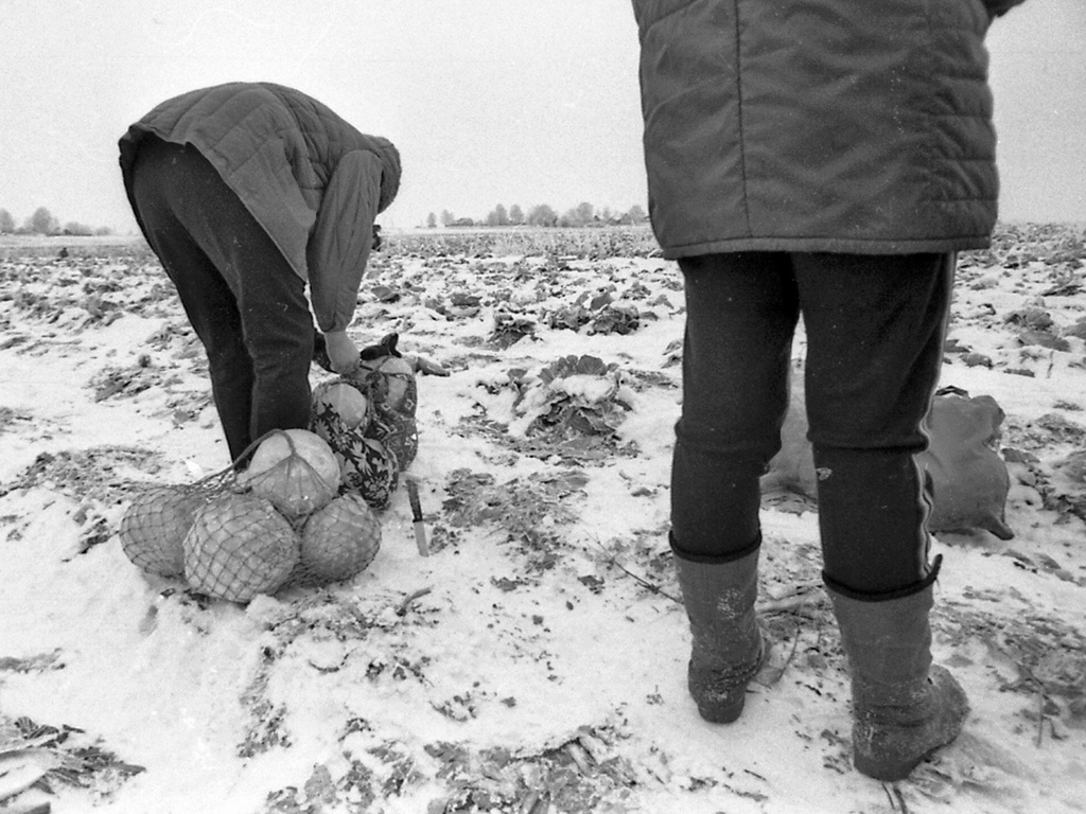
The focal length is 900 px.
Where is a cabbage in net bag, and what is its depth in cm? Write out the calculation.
Location: (255, 524)
Opposite edges: (122, 541), (369, 510)
Apparent size = √((369 - 122)² + (541 - 510)²) = 249 px
Actual size ≈ 54.3 cm
Depth = focal length · actual size / apparent size = 900 · 54.3 / 249 = 196.3 cm
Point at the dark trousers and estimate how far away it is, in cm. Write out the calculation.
Location: (841, 396)
Opposite edges: (811, 257), (830, 585)
Apparent size = √((830 - 811)² + (585 - 257)²) = 329 px
Actual size ≈ 50.8 cm
Depth = focal length · actual size / apparent size = 900 · 50.8 / 329 = 139.0 cm
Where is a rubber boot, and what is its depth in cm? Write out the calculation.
Location: (896, 685)
Opposite edges: (883, 602), (909, 772)
Apparent size = √((909 - 883)² + (772 - 602)²) = 172 px
Actual size ≈ 27.4 cm
Depth = focal length · actual size / apparent size = 900 · 27.4 / 172 = 143.4 cm
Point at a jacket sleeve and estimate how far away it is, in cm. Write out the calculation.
Location: (344, 239)
Opposite edges: (326, 332), (361, 149)
Apparent size = √((361 - 326)² + (332 - 149)²) = 186 px
Actual size ≈ 46.9 cm
Depth = focal length · actual size / apparent size = 900 · 46.9 / 186 = 226.9 cm
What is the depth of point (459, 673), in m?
1.724
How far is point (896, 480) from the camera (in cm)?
137.4
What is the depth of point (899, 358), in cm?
131.5
